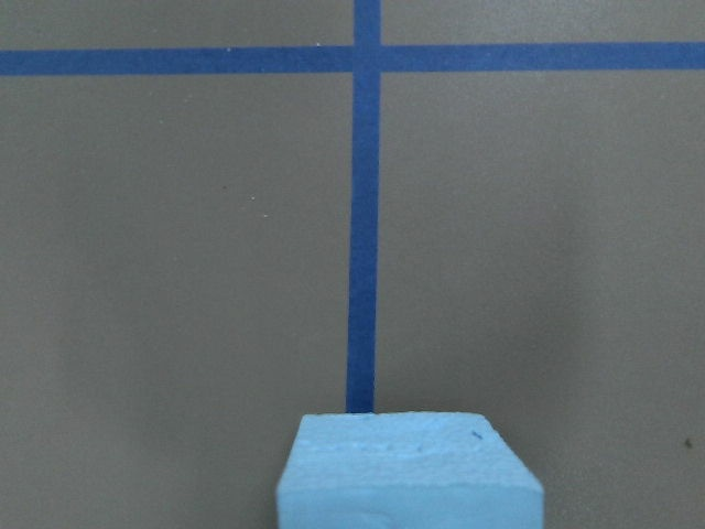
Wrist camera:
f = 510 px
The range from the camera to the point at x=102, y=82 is 18.9 cm.
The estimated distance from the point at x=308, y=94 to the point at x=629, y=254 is 12.7 cm.
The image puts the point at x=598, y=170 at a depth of 17.9 cm.
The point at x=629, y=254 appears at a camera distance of 17.7 cm.
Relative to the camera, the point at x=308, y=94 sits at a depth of 18.5 cm.
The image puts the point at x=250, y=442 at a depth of 18.0 cm.
